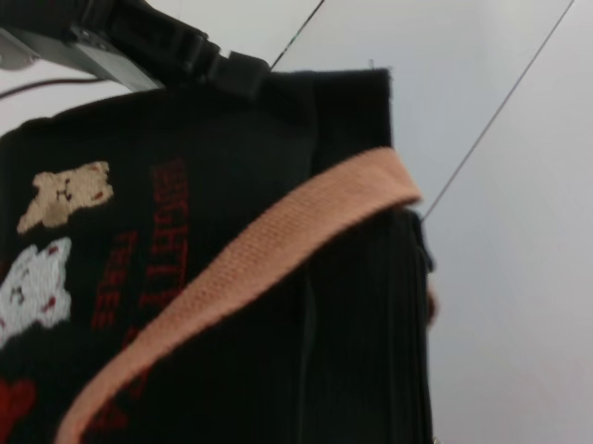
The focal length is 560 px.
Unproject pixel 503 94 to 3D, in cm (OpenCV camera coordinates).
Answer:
(22.1, -14.2, 62.2)

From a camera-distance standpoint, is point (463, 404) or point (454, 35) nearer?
point (463, 404)

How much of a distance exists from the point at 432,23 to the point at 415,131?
6.35 inches

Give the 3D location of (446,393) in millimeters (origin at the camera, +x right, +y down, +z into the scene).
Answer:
(127, 152, 503)

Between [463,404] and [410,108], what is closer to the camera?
[463,404]

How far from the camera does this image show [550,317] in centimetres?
50.1

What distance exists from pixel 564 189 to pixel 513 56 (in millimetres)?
182

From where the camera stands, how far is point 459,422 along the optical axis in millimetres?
489

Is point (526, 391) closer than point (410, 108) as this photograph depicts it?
Yes

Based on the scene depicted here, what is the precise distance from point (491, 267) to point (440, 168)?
12.7 centimetres

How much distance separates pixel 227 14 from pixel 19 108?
277 mm

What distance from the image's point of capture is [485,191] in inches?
22.78

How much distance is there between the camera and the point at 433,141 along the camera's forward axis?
0.63 meters

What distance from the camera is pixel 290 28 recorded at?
2.448 ft

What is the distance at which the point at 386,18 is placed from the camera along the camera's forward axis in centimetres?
73.2

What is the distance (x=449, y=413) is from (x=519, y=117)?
0.32 m

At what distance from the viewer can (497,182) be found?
578 mm

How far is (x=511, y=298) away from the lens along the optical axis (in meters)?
0.52

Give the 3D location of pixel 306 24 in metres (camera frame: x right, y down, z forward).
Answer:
(0.005, -0.274, 0.776)

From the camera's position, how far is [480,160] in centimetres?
59.6
